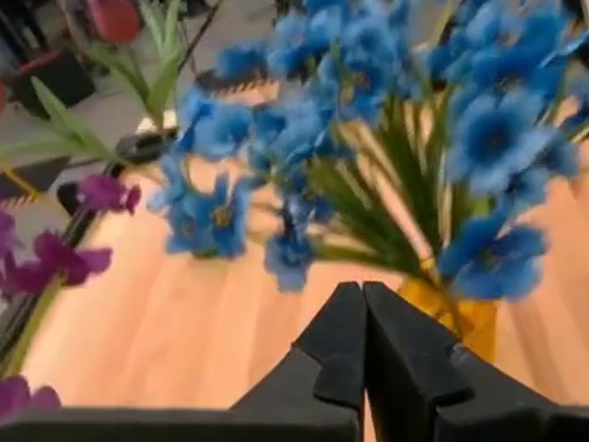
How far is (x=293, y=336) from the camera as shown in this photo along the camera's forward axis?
474mm

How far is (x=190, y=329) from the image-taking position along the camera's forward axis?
527mm

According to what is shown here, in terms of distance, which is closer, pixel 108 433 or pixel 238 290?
pixel 108 433

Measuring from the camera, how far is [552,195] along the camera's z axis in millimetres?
502

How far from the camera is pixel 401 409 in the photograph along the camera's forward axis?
70mm

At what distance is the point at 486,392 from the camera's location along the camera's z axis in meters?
0.060

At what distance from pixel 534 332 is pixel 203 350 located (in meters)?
0.307

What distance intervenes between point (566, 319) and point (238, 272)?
33.6 centimetres

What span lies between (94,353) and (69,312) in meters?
0.097

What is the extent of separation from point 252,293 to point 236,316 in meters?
0.032

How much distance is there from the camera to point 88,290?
2.091ft

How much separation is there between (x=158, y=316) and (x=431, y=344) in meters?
0.520

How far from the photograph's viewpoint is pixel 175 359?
0.500m

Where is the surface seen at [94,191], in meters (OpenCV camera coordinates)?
(-0.101, -0.015, 0.256)

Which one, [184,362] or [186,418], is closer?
[186,418]

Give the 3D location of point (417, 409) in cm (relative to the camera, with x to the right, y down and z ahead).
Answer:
(1.6, 2.4, 6.2)

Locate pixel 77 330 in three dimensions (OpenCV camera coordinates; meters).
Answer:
(-0.251, 0.127, 0.583)

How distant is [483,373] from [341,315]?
28 mm

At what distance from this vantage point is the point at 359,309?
8.9 centimetres

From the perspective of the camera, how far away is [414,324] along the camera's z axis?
0.267ft

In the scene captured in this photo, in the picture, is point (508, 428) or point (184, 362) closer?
point (508, 428)
